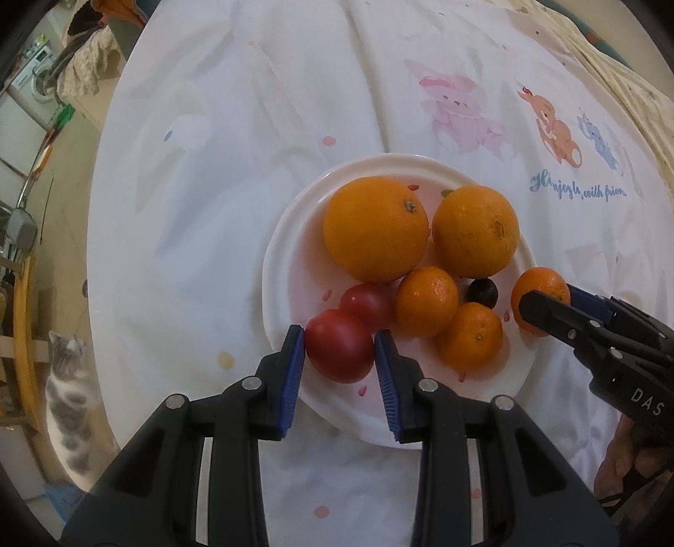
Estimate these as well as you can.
I want to know how far the dark grape near [482, 291] is from the red tomato near [339, 351]. [millimeters] Roughly is fine. -> 113
I want to know how far the plate near [291, 236] is from point [275, 330]. [millimeters] Roughly is fine. -> 57
I want to know how far point [508, 216] is from point [407, 90]. [millimeters] Roughly is fine. -> 173
I want to know how far point [239, 388] is from point [262, 487]. [millimeters] Roughly is fine. -> 113
I want to know how far point [318, 360] is from point [299, 362]. [millimeters] Roughly is fine. -> 14
Looking at this photo, what's the depth of point [318, 360]? [millimeters] Roughly is fine. -> 114
how much further is the plate near [291, 236] than the red tomato near [339, 351] from the cam
[millimeters] Roughly is fine. -> 45
